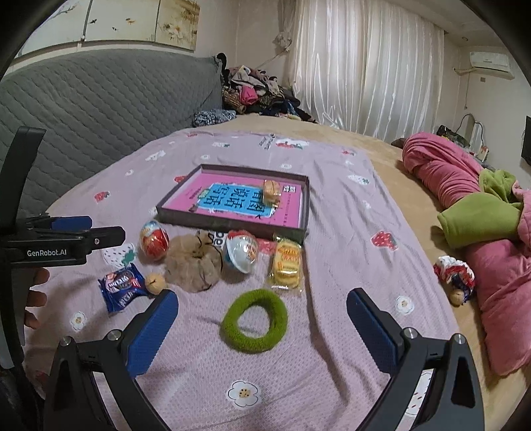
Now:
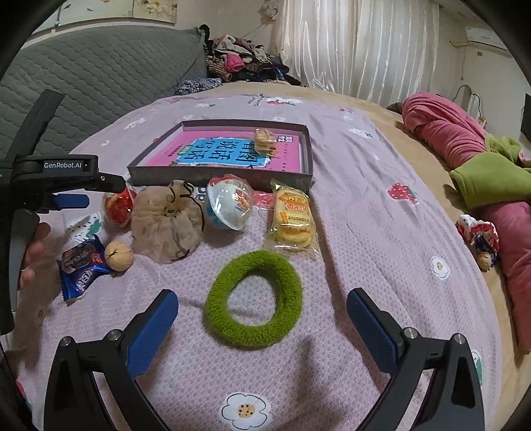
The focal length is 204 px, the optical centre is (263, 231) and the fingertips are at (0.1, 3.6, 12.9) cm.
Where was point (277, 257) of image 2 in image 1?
[273, 294]
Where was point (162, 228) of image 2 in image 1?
[192, 267]
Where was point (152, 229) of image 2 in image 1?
[184, 267]
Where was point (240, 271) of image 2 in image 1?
[247, 301]
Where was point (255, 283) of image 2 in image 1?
[257, 311]
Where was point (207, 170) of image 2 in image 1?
[224, 219]
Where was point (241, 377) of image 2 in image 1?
[243, 370]
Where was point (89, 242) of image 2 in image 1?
[128, 269]
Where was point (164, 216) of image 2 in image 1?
[193, 258]
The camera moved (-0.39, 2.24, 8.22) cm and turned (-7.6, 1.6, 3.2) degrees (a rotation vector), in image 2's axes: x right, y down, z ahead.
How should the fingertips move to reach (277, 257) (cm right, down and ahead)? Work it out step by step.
Match in image 1: (273, 294)
Lens distortion: small
With the camera's turn undone = (273, 294) rotated by (7.6, -1.6, -3.2) degrees = (270, 265)
Shift in y = 265 - 257 = 8 px, too small to triangulate
Estimated depth ≈ 17.0 cm
Right of the camera = (x - centre x) · depth / focal length = (277 - 263) · 17.0 / 204 = 1.2 cm
Down from the camera = (y - centre y) · depth / focal length = (257 - 231) · 17.0 / 204 = 2.2 cm
From the fingertips = (right, down, depth) - fingertips = (1.2, 2.2, 17.0) - (0.1, 3.6, 12.9) = (1.1, -1.4, 4.1) cm
Between the fingers? no
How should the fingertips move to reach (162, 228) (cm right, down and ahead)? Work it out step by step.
Match in image 1: (192, 267)
Lens distortion: too large to triangulate
Estimated depth ≈ 18.2 cm
Right of the camera ≈ -9.8 cm
Down from the camera ≈ -0.3 cm
From the fingertips = (right, down, depth) - fingertips = (-9.8, -0.3, 18.2) - (0.1, 3.6, 12.9) = (-9.9, -3.9, 5.3) cm
Between the fingers? no
